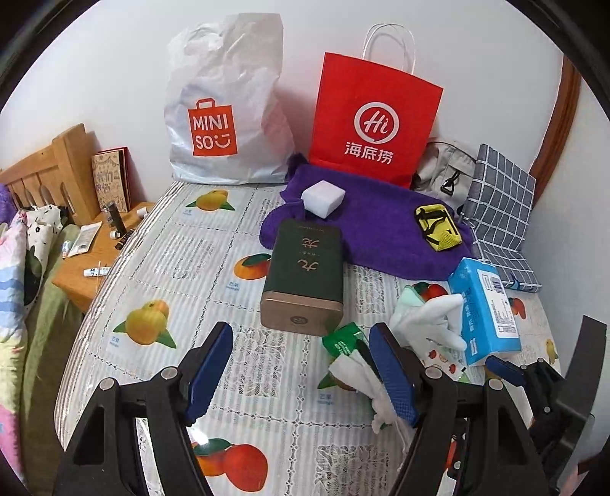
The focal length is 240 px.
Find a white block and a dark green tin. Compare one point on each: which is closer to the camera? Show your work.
White block: pixel (323, 198), depth ≈ 35.8 cm
Dark green tin: pixel (305, 275), depth ≈ 23.3 cm
Compare the depths: 23.3 < 35.8
Closer: dark green tin
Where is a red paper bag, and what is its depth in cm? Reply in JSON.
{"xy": [374, 118], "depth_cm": 35.3}
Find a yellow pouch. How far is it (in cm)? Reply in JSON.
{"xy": [439, 227], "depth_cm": 39.6}
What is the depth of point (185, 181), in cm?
41.6
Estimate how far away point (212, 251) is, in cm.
31.7
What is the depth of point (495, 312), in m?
0.238
